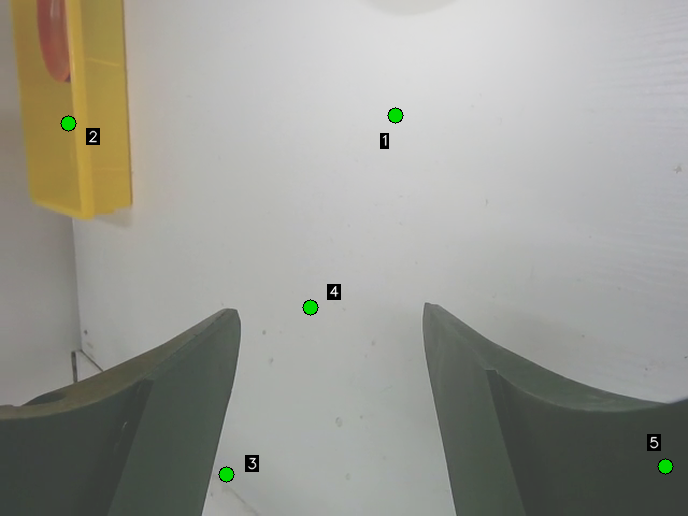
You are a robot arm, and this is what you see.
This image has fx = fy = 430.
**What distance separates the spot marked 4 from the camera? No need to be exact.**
It's about 35 cm away.

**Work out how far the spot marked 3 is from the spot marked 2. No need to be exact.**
Somewhere around 58 cm.

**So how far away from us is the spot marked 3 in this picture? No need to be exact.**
Roughly 47 cm.

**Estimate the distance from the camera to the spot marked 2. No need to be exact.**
It's roughly 66 cm from the lens.

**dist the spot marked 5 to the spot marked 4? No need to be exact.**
Best guess: 31 cm.

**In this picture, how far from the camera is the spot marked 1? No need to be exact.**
Close to 27 cm.

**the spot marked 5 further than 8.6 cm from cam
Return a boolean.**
False

